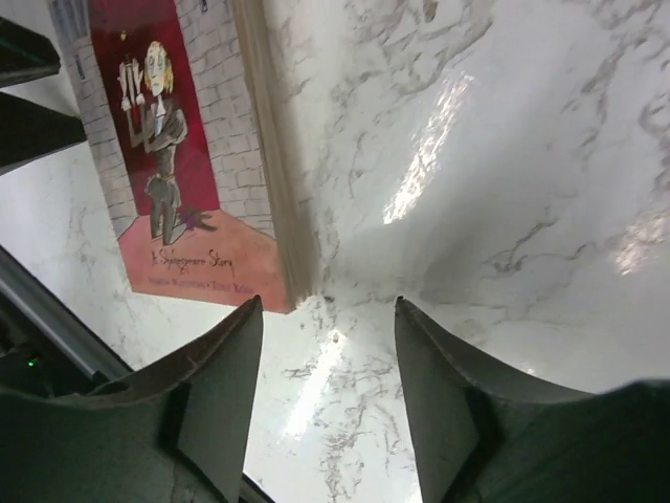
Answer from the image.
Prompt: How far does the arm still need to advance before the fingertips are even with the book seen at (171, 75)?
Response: 86 mm.

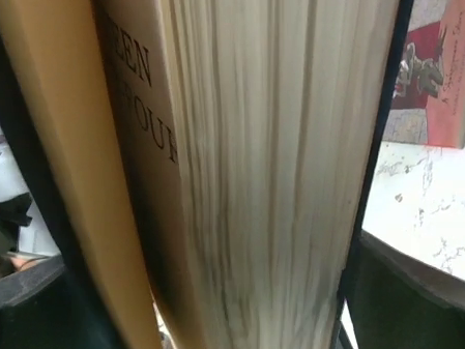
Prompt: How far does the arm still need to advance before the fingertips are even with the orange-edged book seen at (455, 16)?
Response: 201 mm.

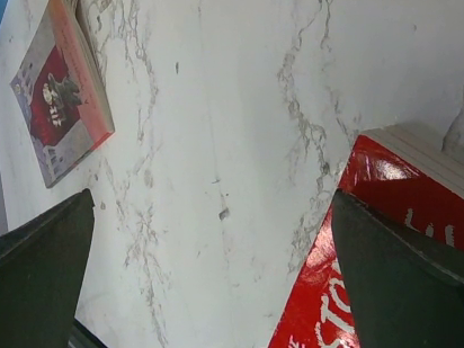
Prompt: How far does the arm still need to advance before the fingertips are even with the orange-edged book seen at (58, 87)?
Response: 218 mm.

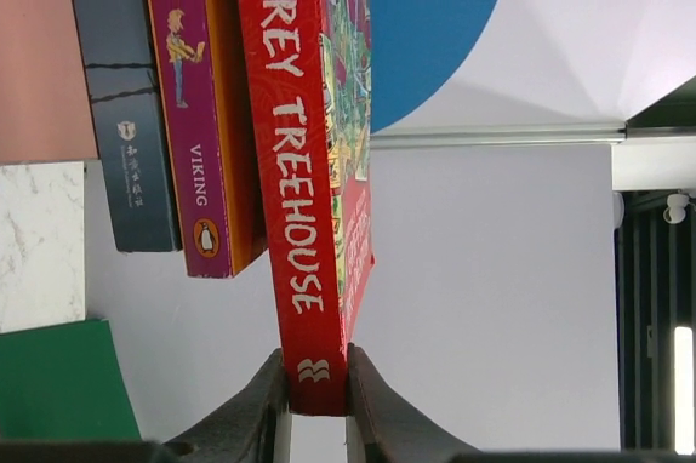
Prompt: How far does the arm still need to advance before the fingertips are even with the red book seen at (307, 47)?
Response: 17 mm.

